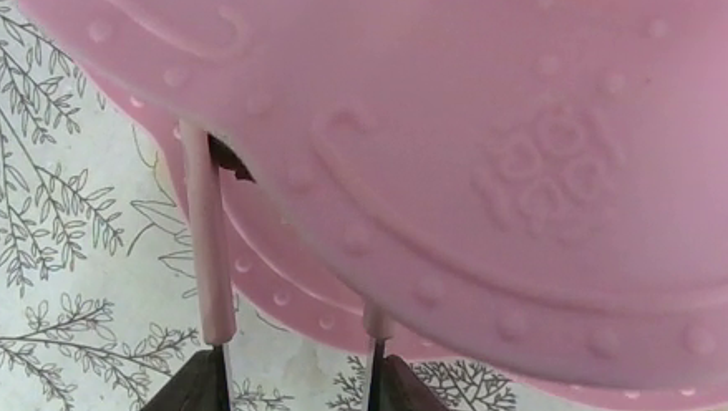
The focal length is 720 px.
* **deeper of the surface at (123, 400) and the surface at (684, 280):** The surface at (123, 400)
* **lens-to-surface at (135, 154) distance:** 7.8 inches
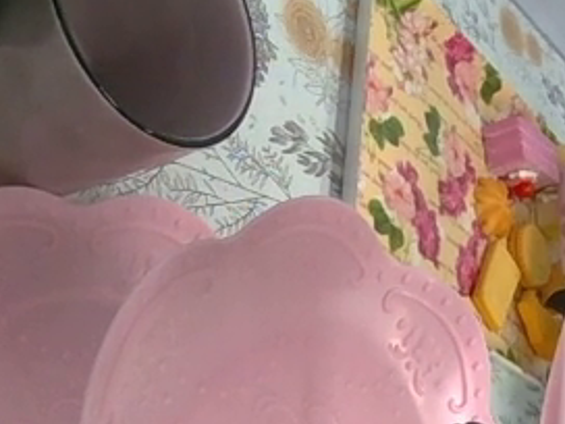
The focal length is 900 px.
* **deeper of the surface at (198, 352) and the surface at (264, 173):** The surface at (264, 173)
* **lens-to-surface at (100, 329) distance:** 13.1 inches
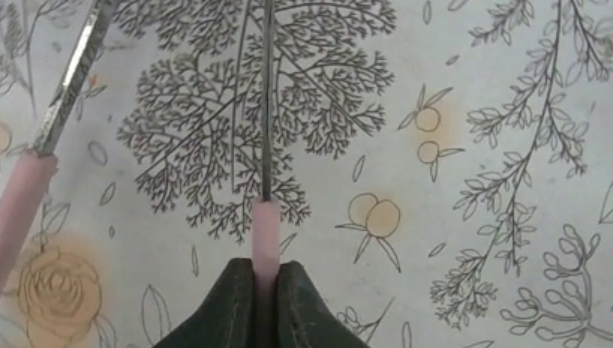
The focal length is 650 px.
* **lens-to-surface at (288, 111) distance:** 7.1 inches
